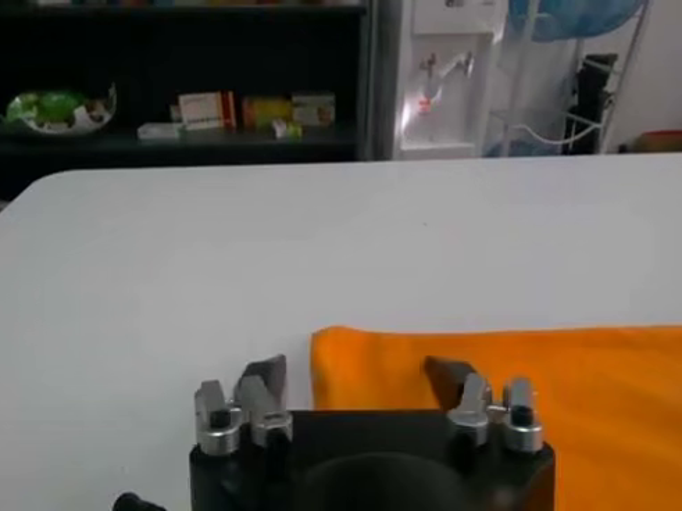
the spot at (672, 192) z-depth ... 39cm
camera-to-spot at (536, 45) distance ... 164cm
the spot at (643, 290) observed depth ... 28cm
